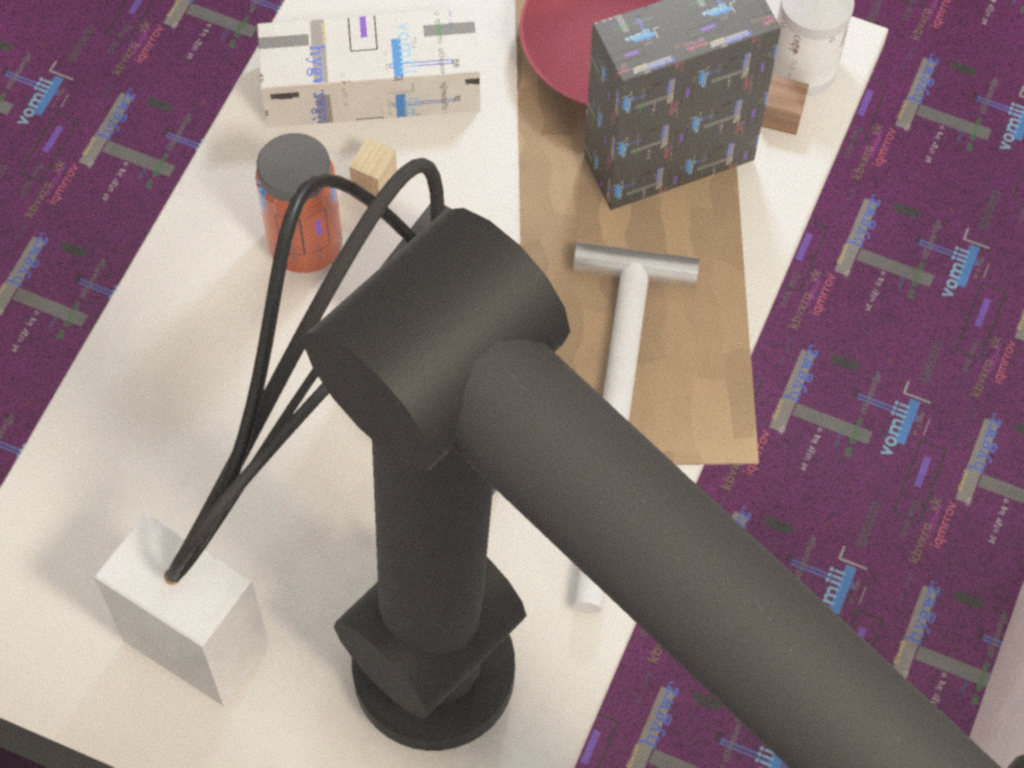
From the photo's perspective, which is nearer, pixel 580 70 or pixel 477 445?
pixel 477 445

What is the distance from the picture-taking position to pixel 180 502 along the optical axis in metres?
1.851

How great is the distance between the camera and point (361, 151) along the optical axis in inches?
77.09

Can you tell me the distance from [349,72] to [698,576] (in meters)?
0.942

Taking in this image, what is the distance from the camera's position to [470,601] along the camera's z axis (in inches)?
60.92

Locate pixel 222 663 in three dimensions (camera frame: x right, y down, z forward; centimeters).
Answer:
(-22.7, 21.9, 170.5)

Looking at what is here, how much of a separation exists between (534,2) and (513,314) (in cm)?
91.9

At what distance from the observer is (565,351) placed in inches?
75.38

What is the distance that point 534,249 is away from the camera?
196.0cm

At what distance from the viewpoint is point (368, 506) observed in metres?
1.850

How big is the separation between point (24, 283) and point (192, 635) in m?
1.310

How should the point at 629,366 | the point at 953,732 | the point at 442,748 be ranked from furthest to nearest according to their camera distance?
the point at 629,366 → the point at 442,748 → the point at 953,732

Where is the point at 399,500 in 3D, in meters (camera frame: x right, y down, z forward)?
(-0.070, 0.072, 1.351)

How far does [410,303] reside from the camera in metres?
1.167

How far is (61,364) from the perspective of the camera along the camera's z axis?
2.794 metres

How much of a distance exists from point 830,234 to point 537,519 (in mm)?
1780

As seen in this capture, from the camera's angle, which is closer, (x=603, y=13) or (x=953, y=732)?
(x=953, y=732)

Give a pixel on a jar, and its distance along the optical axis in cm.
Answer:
(317, 214), 186.3 cm
